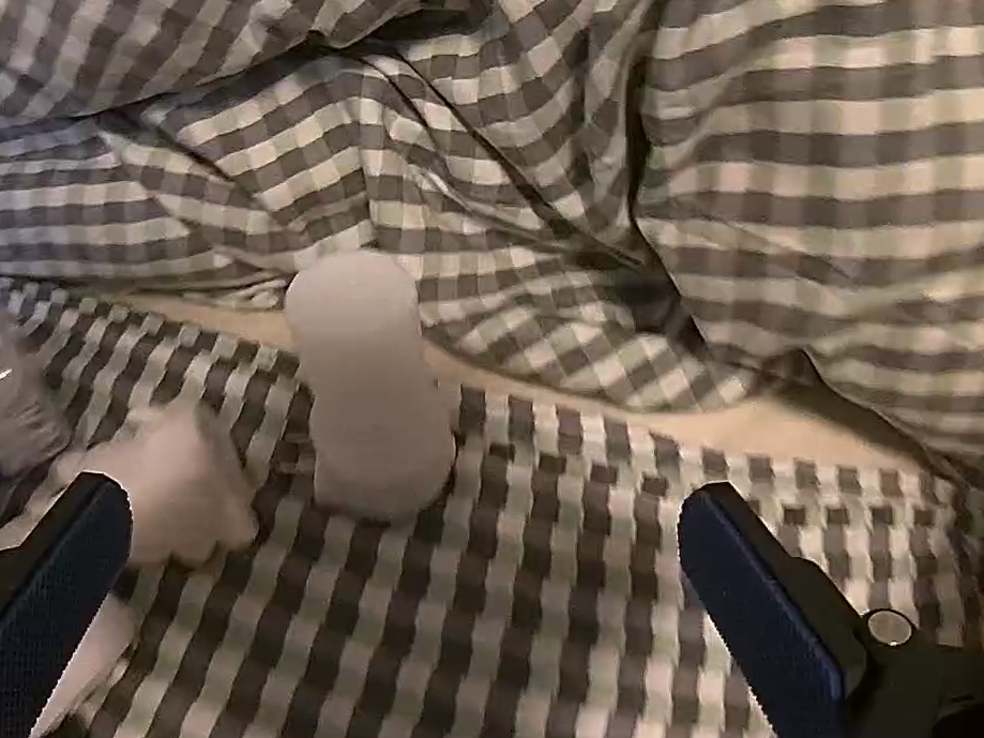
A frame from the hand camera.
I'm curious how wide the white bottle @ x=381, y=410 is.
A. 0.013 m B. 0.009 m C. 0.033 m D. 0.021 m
C
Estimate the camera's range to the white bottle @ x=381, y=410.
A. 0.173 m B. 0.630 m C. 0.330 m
A
